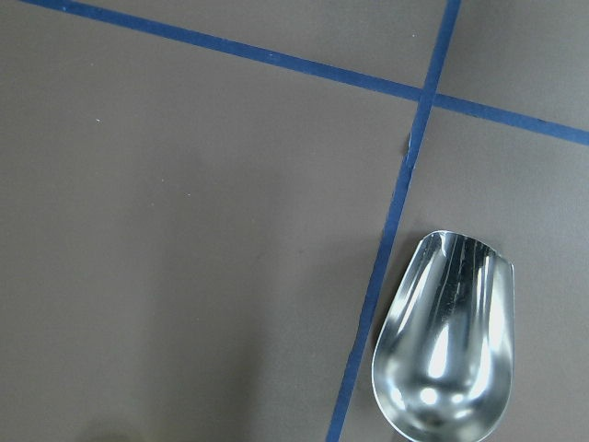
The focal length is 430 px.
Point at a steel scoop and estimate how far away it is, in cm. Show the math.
Position in the image: (443, 359)
Opposite edges: (379, 336), (513, 336)
Apparent size = 513 - 379 = 134 px
Actual size: about 9.7 cm
Distance from the camera = focal length * actual size / apparent size = 430 * 9.7 / 134 = 31.1 cm
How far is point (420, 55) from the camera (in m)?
0.322
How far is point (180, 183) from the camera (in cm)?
33.1
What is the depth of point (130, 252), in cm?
33.4
